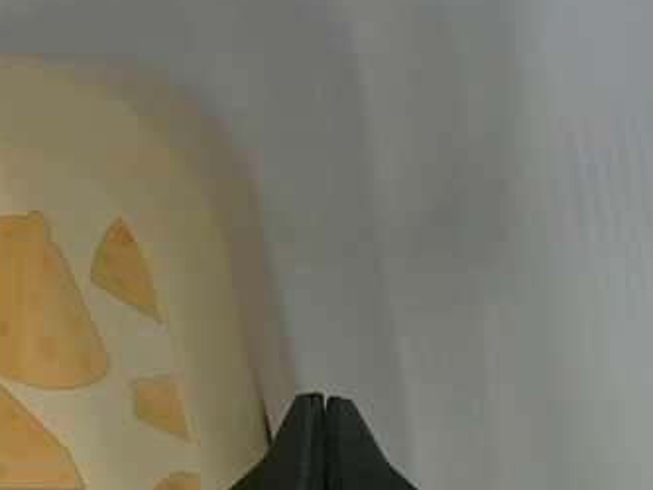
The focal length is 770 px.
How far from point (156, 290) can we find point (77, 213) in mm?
18

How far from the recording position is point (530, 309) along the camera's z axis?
181 millimetres

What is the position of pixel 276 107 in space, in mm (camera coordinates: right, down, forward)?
(-11, -30, 173)

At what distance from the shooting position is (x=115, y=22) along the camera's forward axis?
17.1 cm

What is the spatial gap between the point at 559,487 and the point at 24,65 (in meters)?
0.156

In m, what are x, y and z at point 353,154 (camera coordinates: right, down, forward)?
(0.006, -0.020, 0.174)

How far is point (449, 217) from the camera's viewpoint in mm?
177

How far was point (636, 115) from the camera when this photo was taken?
0.550ft

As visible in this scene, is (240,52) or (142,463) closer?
(142,463)

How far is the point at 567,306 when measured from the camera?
180 millimetres

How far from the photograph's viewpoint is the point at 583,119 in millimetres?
169

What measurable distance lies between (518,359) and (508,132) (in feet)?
0.177

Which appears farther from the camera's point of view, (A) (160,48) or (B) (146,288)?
(A) (160,48)

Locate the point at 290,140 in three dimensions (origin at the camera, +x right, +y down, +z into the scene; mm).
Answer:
(-8, -23, 174)

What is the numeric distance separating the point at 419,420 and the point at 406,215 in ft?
0.172

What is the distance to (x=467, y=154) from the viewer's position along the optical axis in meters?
0.172

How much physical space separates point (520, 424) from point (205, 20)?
120mm

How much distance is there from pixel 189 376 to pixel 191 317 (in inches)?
0.43

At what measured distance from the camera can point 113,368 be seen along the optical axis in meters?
0.137

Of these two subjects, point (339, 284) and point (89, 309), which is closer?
point (89, 309)

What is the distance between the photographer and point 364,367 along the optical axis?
0.615 ft
